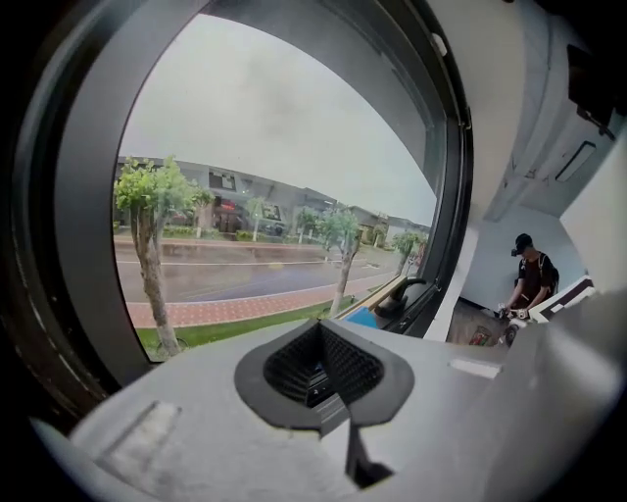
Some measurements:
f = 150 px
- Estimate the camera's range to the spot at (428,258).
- The camera is 51.8 cm from the spot at (428,258).
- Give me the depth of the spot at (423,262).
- It's roughly 53.4 cm from the lens.
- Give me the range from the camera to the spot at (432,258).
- Somewhere near 50.6 cm.
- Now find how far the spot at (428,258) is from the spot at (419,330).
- Roughly 35.5 cm in a straight line.
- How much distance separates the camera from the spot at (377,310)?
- It's roughly 25.0 cm from the lens.
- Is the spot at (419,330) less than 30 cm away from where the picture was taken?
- No.
